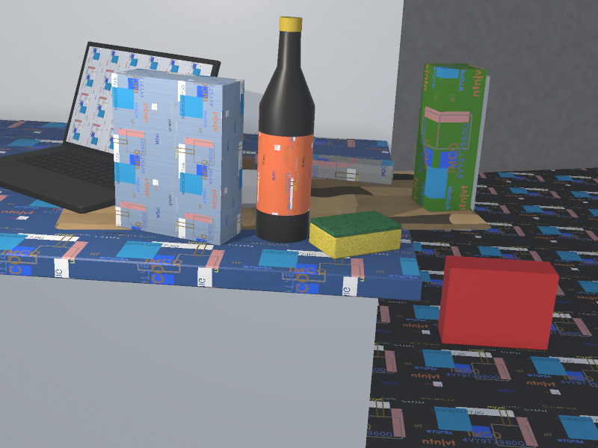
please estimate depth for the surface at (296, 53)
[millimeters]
1031
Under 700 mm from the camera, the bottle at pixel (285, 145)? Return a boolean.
False
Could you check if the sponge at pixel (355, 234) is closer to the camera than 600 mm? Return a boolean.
False
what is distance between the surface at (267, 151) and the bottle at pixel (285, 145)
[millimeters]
29
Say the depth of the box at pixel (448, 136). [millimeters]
1223
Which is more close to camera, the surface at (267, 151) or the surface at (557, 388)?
surface at (267, 151)
